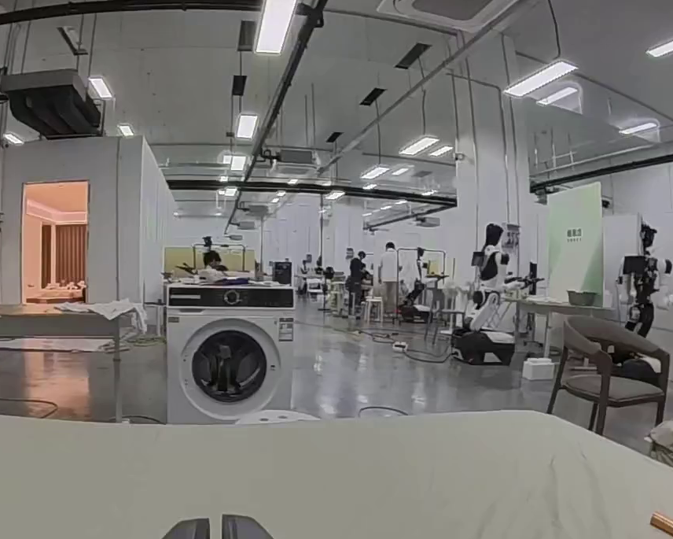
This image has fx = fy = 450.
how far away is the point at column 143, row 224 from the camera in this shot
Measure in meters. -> approx. 6.38m
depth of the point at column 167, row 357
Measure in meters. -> approx. 1.84m
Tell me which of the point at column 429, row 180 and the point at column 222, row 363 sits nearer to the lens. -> the point at column 222, row 363
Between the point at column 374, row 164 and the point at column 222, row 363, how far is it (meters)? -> approx. 7.49m
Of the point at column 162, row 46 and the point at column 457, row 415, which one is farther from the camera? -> the point at column 162, row 46
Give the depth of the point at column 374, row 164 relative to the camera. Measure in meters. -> approx. 8.97m
